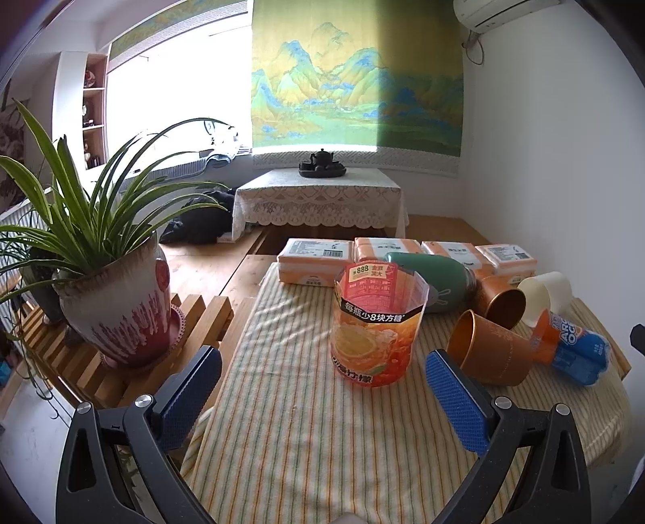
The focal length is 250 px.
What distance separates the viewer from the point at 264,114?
53.57 inches

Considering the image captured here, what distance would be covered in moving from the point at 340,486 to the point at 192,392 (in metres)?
0.144

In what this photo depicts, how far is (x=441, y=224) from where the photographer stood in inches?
60.08

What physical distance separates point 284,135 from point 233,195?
1.891 feet

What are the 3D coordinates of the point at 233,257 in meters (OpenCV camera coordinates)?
(-0.428, -0.081, 1.115)

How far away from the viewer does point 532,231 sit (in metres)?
0.883

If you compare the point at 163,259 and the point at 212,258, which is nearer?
the point at 163,259

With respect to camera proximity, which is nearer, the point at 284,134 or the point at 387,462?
the point at 387,462

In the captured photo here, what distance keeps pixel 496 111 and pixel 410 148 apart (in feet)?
2.197

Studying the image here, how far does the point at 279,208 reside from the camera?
1008 mm

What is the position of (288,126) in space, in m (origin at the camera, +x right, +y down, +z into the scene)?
(-0.230, -0.970, 1.406)

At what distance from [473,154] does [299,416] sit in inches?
72.98

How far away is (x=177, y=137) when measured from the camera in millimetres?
1987

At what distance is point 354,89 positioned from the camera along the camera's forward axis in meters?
1.251

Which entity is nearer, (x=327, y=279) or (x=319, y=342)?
(x=319, y=342)

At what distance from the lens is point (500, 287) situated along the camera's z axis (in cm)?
24.7

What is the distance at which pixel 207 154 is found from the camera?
154.1 cm

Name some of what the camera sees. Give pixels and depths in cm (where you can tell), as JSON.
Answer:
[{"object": "white cup", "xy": [546, 296]}, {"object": "green flask", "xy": [431, 280]}, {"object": "striped cloth", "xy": [290, 423], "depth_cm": 18.6}, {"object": "orange printed plastic cup", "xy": [377, 326], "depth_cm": 17.6}, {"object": "potted plant", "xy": [117, 298], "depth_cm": 17.6}]
